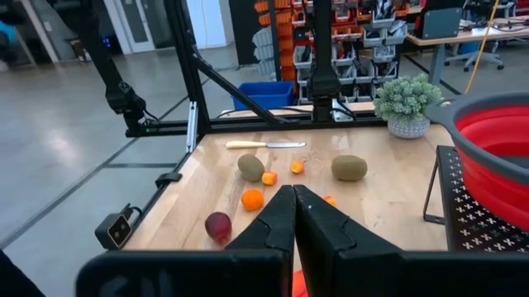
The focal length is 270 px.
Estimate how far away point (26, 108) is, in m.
4.37
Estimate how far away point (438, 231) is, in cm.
41.4
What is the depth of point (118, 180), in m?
2.26
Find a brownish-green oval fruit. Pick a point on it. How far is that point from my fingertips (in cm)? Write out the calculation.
Where the fingertips would meet: at (291, 195), depth ≈ 10.9 cm
Brownish-green oval fruit: at (350, 165), depth ≈ 53.2 cm
Forward = object depth - fingertip depth = 53.2 - 10.9 = 42.3 cm
Right of the fingertips ≈ 15.7 cm
Down from the fingertips ≈ 1.3 cm
Total distance = sqrt(forward^2 + right^2 + down^2) = sqrt(42.3^2 + 15.7^2 + 1.3^2) = 45.1 cm
